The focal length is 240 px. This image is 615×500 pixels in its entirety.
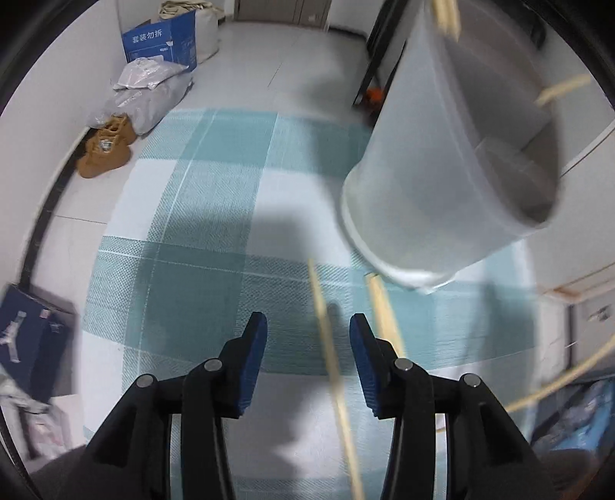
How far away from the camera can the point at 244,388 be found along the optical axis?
0.069 meters

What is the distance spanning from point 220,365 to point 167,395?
0.024m

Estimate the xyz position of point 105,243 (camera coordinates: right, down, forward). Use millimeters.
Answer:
(-139, -13, 119)

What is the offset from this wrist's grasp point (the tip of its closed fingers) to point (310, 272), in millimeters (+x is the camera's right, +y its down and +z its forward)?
(3, -29, 8)

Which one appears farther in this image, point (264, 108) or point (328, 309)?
point (264, 108)

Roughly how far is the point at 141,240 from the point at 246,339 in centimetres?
10.1

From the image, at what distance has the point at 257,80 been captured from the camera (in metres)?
0.850

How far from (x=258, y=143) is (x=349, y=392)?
0.600ft

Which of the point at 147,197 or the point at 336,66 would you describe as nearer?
the point at 147,197

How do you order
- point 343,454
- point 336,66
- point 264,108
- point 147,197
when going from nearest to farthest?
point 343,454 → point 147,197 → point 264,108 → point 336,66

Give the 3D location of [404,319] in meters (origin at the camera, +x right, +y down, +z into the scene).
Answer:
(0.063, 0.036, 0.140)

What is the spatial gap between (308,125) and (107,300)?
8.05 inches

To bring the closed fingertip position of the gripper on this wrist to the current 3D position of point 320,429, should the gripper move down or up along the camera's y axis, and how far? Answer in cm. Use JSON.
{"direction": "down", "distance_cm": 5.8}

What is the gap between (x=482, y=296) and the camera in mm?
156

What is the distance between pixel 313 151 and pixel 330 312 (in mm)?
122

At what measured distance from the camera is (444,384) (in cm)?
6.7

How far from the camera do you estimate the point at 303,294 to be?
0.134 meters

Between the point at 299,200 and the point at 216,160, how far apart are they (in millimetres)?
70

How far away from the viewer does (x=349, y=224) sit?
0.490 feet

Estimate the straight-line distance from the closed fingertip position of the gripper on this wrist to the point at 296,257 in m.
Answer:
0.039

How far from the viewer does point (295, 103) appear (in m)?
0.814

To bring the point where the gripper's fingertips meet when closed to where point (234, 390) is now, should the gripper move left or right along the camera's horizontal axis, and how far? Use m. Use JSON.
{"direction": "left", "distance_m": 0.023}

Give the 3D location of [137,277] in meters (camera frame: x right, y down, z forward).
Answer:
(-0.104, 0.009, 0.119)

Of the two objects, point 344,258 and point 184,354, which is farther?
point 344,258

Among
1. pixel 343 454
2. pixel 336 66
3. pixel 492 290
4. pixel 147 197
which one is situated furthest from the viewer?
pixel 336 66

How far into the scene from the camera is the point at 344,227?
0.502ft

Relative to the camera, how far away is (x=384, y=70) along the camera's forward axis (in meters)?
0.908
